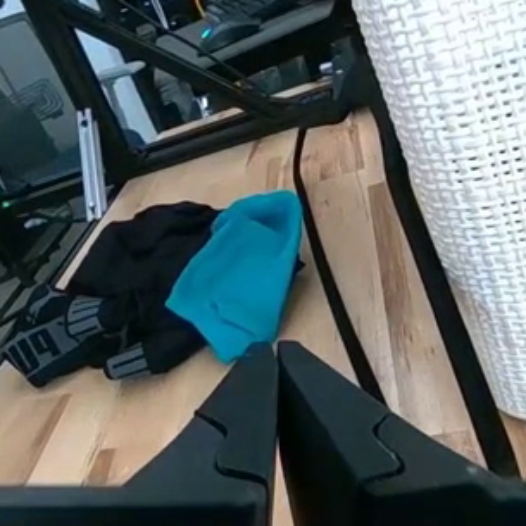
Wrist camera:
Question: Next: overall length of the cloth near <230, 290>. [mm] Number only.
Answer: 119

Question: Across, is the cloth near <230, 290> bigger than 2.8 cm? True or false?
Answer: True.

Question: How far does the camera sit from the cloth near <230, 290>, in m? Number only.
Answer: 0.379

